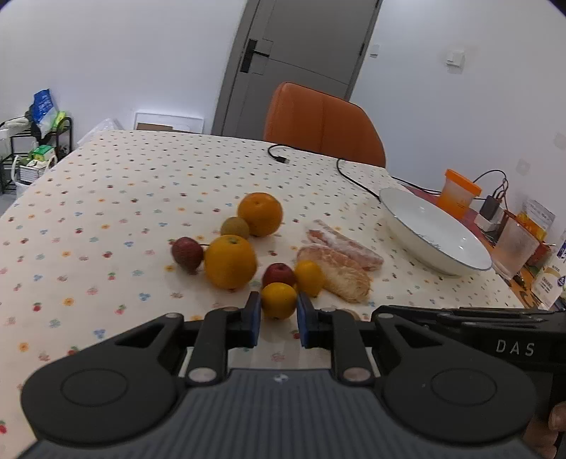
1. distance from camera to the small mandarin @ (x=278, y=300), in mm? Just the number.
146
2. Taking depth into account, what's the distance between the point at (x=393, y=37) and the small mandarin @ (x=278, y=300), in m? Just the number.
1.788
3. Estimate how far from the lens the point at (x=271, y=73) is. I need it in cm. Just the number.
143.2
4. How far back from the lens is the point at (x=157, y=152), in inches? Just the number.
14.1
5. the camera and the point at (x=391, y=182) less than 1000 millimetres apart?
yes
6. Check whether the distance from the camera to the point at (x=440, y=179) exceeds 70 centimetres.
yes
